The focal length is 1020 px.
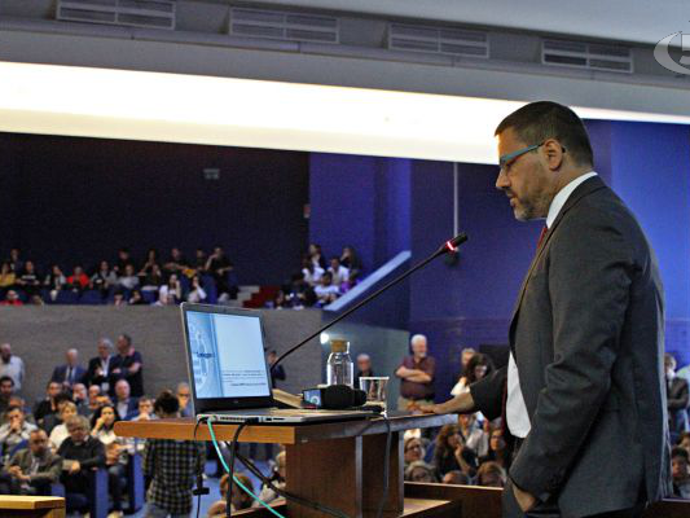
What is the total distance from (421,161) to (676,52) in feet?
15.8

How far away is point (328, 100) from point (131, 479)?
10.2ft

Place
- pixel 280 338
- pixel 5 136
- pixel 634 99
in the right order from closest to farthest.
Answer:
pixel 634 99 → pixel 280 338 → pixel 5 136

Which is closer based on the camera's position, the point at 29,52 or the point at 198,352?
the point at 198,352

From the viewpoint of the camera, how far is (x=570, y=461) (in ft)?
5.80

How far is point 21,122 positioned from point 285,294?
612 cm

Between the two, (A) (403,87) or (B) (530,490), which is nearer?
(B) (530,490)

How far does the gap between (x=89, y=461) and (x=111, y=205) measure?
9.99m

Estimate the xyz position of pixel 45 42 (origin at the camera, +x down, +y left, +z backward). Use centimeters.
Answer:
(-137, 189, -646)

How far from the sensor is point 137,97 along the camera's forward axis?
732 cm

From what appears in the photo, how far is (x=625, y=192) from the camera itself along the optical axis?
9.61 meters

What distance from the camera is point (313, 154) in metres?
16.4

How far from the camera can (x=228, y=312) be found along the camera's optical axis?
7.94 feet

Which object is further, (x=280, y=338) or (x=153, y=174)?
(x=153, y=174)

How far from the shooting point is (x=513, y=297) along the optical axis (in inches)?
441

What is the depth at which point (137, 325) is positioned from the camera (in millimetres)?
11827

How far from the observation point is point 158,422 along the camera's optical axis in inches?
79.8

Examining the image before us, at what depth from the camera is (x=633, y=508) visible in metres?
1.78

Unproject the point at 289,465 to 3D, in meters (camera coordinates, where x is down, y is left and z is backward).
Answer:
(0.48, 0.13, -2.37)

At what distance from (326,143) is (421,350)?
2.44 meters

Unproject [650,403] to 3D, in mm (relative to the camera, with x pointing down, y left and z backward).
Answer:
(256, -542, -1800)

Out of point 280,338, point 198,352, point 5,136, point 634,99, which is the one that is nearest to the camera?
point 198,352

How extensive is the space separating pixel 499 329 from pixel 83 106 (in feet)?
18.4
